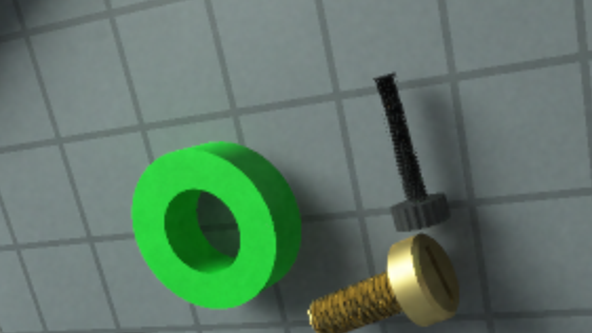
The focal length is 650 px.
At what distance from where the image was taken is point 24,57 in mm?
296

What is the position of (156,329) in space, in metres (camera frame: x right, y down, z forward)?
(-0.058, 0.071, 0.295)

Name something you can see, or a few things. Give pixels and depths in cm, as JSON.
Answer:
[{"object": "bolt", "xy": [418, 203], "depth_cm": 21.0}]

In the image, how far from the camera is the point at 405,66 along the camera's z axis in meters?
0.22

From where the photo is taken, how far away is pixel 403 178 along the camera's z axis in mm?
214

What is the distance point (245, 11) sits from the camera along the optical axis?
0.801ft

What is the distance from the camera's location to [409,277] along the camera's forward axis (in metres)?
0.20

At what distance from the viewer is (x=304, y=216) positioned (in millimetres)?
249

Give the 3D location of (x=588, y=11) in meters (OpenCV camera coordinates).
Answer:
(0.087, -0.047, 0.188)

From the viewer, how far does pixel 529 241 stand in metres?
0.21

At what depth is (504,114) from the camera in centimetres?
20.5
